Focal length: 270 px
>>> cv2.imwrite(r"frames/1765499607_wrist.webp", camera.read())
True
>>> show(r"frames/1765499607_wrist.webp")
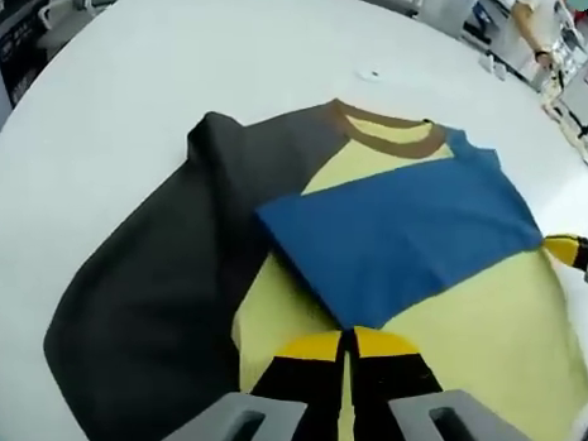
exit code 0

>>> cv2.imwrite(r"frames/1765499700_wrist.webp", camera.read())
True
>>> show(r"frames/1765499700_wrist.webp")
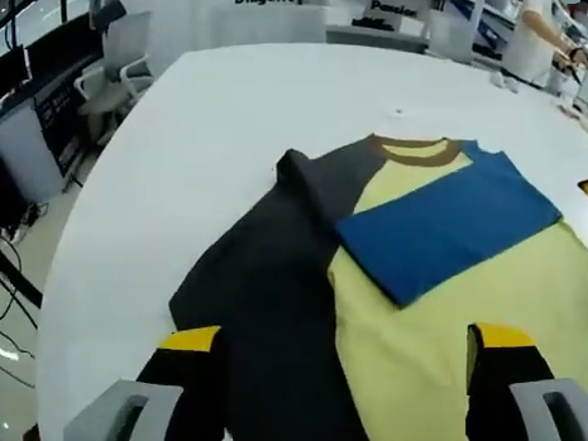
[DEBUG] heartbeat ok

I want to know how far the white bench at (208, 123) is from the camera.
36.2 cm.

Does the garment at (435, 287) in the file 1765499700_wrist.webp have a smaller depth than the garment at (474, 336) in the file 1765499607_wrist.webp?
No.

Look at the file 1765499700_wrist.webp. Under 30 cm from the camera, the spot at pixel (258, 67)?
No.

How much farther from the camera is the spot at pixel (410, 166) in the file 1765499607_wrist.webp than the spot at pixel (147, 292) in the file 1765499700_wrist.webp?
3.0 cm.

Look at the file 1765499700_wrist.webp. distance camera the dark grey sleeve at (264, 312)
17.5 cm.

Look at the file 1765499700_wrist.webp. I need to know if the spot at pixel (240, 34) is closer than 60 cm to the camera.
No.

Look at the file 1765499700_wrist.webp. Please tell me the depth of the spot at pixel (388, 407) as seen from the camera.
13.0 cm.

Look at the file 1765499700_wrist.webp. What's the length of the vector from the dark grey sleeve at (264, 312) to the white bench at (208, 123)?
29.5 cm.

